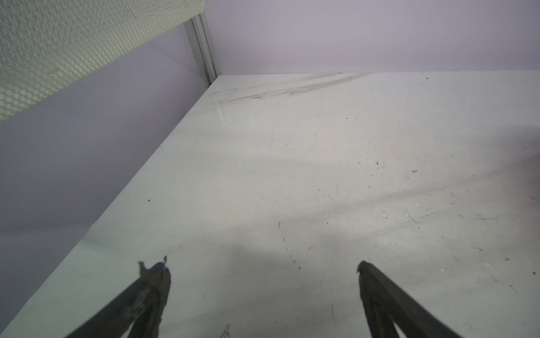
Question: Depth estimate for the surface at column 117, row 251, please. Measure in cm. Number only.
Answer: 18.5

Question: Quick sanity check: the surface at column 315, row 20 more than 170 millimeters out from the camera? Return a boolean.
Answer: True

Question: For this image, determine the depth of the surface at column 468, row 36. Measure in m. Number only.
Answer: 0.306

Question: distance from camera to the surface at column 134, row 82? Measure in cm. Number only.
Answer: 28.6

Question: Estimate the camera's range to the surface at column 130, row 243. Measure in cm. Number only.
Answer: 18.9

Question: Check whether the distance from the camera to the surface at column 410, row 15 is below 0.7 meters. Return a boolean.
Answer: True

